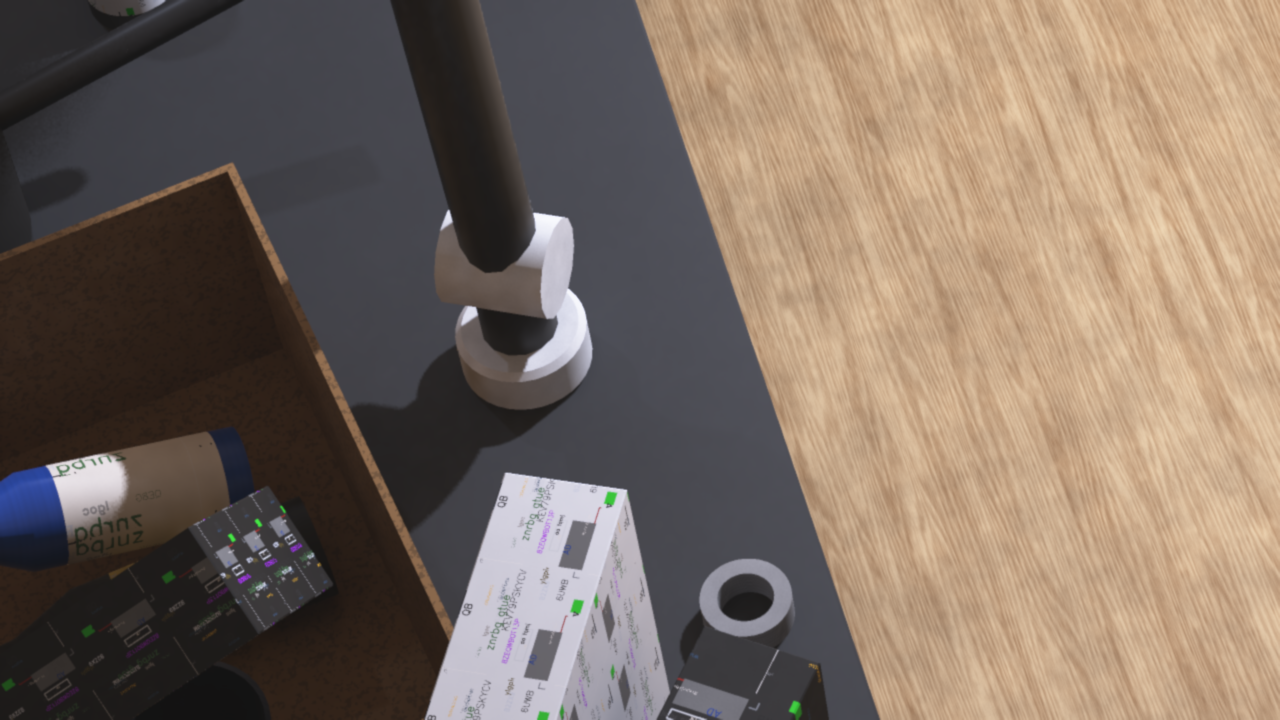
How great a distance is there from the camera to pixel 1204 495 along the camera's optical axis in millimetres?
3055

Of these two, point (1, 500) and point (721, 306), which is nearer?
point (1, 500)

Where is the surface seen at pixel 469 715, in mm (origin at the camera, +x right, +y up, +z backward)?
(-80, -167, -1930)

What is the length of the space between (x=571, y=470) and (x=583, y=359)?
0.069 m

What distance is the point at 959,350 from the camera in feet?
10.375

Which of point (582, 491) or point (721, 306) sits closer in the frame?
point (582, 491)

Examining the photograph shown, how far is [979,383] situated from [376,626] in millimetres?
931

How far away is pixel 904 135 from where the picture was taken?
329.7 centimetres

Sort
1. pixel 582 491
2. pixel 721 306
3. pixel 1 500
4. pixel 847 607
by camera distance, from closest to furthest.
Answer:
pixel 582 491 < pixel 1 500 < pixel 721 306 < pixel 847 607

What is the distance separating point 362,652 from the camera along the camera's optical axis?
2307mm

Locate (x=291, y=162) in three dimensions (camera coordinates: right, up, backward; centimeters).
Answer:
(-21.6, 12.2, -253.4)

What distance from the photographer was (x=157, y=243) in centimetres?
233.2

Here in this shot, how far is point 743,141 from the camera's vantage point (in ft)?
10.871

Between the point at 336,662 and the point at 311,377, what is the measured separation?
0.161 metres

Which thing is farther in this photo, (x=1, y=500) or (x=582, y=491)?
(x=1, y=500)

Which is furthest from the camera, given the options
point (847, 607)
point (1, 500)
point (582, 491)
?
point (847, 607)

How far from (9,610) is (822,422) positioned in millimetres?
936

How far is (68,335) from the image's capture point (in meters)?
2.360

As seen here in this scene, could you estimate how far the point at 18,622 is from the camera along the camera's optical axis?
234.7 cm

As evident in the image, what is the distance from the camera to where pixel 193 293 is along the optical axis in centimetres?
237.6

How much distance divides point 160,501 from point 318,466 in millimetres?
125

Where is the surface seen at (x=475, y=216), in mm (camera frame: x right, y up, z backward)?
(-91, 80, -2273)

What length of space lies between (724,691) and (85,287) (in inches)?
20.57
